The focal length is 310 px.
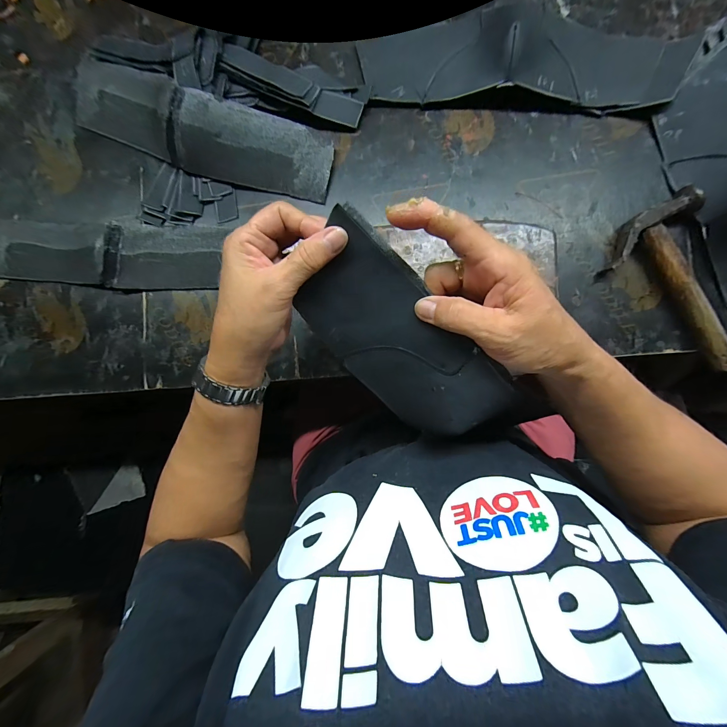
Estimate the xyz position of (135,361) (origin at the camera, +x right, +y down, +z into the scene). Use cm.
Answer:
(-27.2, -0.2, 36.7)

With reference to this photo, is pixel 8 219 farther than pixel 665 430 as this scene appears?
Yes

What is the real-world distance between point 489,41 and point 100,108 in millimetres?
449

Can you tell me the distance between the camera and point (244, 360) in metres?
0.227

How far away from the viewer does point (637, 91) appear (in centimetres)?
34.0

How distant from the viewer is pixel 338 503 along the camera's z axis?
8.95 inches

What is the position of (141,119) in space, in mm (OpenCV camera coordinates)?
(-252, -277, 350)

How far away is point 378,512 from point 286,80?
0.437 m

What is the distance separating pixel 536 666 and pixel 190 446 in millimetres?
261

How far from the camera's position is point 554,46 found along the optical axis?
1.090 feet

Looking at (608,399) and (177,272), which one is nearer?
(608,399)

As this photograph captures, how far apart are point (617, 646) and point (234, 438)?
26.2 centimetres

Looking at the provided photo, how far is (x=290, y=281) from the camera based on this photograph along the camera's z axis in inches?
8.25

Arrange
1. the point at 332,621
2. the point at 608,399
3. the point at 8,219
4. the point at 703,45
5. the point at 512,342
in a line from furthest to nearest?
the point at 8,219
the point at 703,45
the point at 608,399
the point at 512,342
the point at 332,621

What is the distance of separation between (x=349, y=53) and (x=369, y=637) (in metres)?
0.553

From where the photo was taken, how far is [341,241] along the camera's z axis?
209mm

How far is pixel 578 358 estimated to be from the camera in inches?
7.83

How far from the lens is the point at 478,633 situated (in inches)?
6.08

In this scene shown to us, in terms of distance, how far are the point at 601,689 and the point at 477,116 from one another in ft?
1.589

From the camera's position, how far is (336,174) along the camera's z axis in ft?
1.188

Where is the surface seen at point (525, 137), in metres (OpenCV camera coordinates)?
(0.187, -0.261, 0.356)

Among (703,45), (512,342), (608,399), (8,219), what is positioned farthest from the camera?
(8,219)

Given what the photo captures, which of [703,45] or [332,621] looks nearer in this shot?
[332,621]
